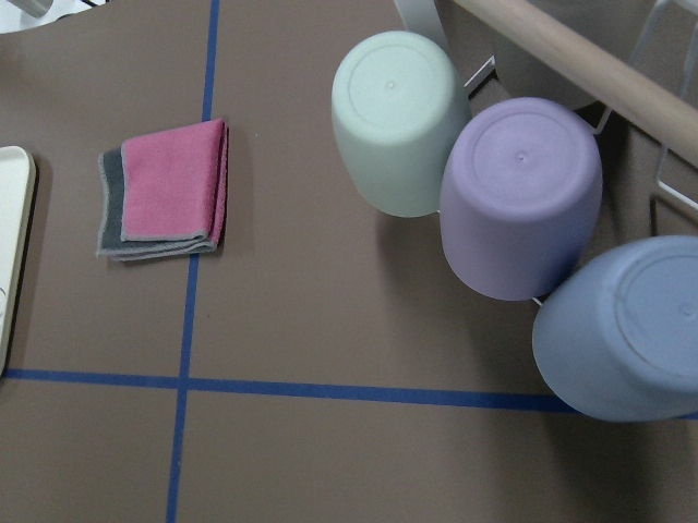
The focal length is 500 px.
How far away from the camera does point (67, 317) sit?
48.6cm

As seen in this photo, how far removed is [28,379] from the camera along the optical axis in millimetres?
492

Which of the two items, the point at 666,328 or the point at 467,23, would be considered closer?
the point at 666,328

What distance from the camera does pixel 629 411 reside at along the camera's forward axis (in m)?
0.19

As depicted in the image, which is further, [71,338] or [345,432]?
[71,338]

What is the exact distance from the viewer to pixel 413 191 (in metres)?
0.26

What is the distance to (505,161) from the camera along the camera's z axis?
0.19m

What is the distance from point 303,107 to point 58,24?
35.5 cm

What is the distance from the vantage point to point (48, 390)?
479mm

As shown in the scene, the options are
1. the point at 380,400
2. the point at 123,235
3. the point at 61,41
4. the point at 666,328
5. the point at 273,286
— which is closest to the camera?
the point at 666,328

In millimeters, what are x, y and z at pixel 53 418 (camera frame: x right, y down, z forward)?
(-277, 150, 470)

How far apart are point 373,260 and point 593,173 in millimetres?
204

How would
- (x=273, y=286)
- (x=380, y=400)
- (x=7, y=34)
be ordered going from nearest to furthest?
(x=380, y=400), (x=273, y=286), (x=7, y=34)

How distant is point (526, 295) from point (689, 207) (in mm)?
131

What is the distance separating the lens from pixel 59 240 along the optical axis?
1.668 feet

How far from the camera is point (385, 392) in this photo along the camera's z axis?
1.161ft

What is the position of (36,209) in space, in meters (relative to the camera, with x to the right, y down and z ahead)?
(-0.330, -0.053, 0.530)

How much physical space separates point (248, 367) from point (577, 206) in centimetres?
28.8

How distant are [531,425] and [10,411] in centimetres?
48.5

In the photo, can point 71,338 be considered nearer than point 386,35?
No

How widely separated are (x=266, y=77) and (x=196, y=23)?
11.0 cm

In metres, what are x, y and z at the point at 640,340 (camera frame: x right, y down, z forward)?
(0.094, 0.026, 0.162)

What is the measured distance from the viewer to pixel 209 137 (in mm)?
435
